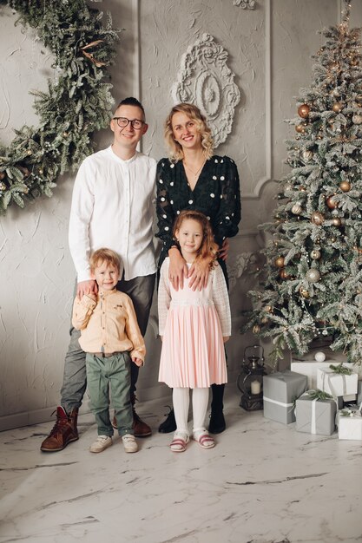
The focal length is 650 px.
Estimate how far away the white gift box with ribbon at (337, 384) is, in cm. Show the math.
Edge pixels: (316, 382), (358, 382)
Real size ~ 21.3 cm
Apparent size = 358 - 316 = 42 px
Distance from the camera = focal length * real size / apparent size = 650 * 21.3 / 42 = 329.6 cm
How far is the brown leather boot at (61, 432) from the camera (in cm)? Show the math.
Edge pixels: (74, 409), (55, 452)
Real size ~ 22.0 cm
Apparent size = sqrt((74 - 55)**2 + (452 - 409)**2) = 47 px
Distance from the camera = focal length * real size / apparent size = 650 * 22.0 / 47 = 304.3 cm
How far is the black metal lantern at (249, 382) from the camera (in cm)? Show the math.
Edge pixels: (254, 344), (248, 411)
Real size ~ 38.0 cm
Apparent size = sqrt((254 - 248)**2 + (411 - 344)**2) = 67 px
Distance from the camera = focal length * real size / apparent size = 650 * 38.0 / 67 = 368.7 cm
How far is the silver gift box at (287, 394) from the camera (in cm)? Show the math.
Edge pixels: (286, 371), (286, 424)
Real size ~ 27.9 cm
Apparent size = 424 - 371 = 53 px
Distance from the camera = focal length * real size / apparent size = 650 * 27.9 / 53 = 342.2 cm
